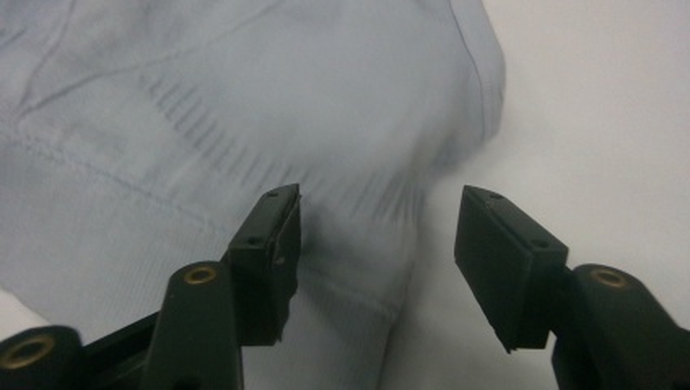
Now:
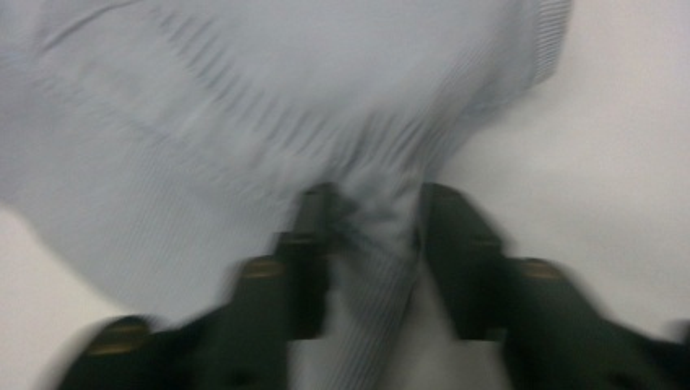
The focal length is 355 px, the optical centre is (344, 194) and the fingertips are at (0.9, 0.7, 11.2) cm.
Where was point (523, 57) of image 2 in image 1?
[473, 121]
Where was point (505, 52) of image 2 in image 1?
[459, 117]
